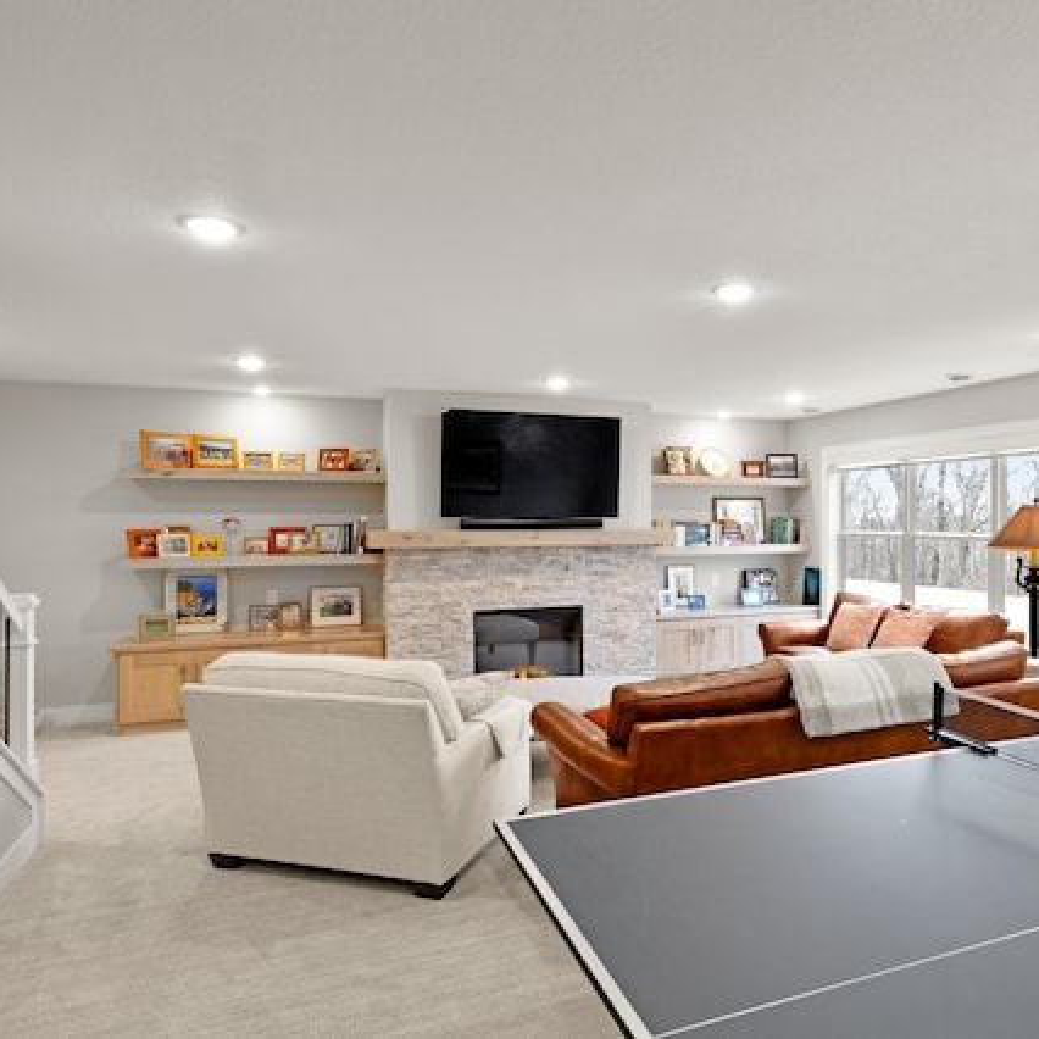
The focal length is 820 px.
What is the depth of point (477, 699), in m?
3.546
